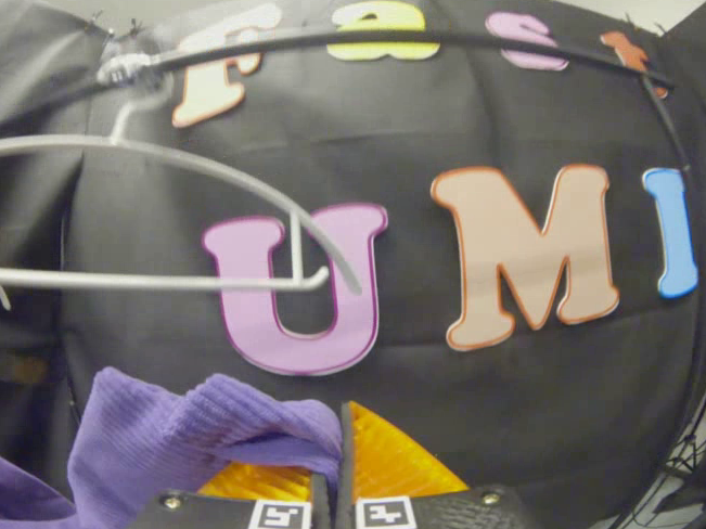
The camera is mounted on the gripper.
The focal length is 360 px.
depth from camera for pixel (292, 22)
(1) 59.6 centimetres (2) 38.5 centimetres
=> 1
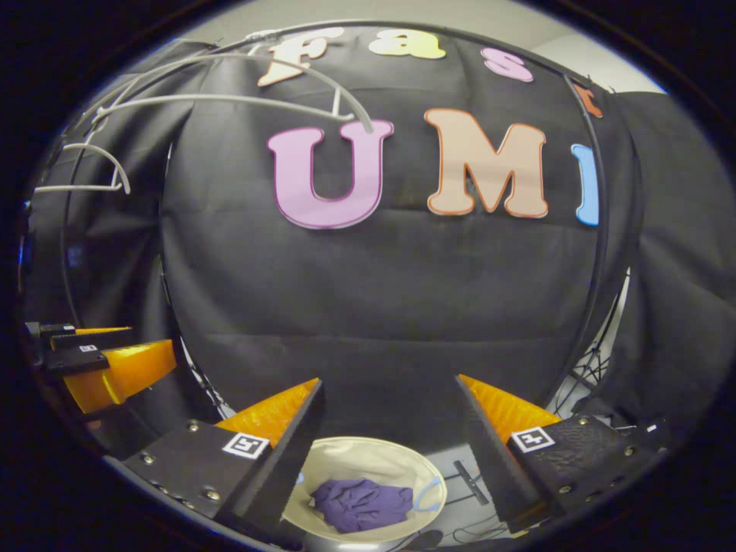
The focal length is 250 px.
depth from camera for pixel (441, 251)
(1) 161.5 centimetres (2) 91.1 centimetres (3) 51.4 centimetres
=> 3
